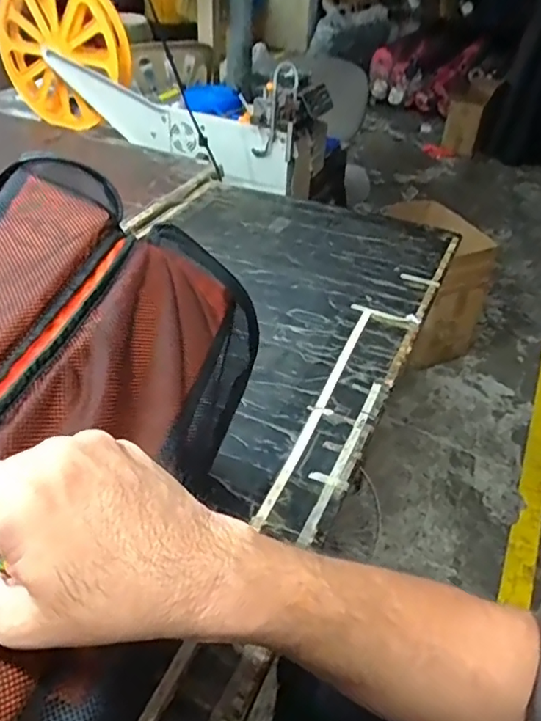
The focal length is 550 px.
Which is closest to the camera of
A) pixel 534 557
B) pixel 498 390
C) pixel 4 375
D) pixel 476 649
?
pixel 476 649

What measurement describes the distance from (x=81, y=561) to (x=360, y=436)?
21.78 inches

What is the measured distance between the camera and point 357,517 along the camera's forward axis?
1464 millimetres

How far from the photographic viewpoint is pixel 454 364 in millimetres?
1973

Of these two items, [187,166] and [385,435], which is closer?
[187,166]

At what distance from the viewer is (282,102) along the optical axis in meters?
1.389

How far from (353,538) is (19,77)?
1.625 metres

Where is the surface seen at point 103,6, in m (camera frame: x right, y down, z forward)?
(-0.431, -0.917, 1.480)

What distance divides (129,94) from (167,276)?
1.239 meters

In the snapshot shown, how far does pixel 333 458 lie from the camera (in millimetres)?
700

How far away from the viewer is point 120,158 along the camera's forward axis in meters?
1.353

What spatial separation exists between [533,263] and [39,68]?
2.186 meters

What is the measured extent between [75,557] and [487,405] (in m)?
1.856

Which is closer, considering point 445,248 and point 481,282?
point 445,248

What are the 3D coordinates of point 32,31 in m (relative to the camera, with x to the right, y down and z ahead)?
(-0.657, -0.910, 1.584)

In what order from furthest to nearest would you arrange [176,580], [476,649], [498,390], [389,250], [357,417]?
[498,390] → [389,250] → [357,417] → [476,649] → [176,580]

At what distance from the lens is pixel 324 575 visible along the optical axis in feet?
0.898

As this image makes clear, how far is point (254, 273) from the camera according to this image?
3.447 ft

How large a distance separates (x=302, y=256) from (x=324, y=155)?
74.6 cm

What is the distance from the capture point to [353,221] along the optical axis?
3.845 feet

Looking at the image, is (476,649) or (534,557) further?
(534,557)

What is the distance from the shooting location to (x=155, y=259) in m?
0.481

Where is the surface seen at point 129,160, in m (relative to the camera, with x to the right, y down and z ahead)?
(-0.343, -0.487, 1.374)
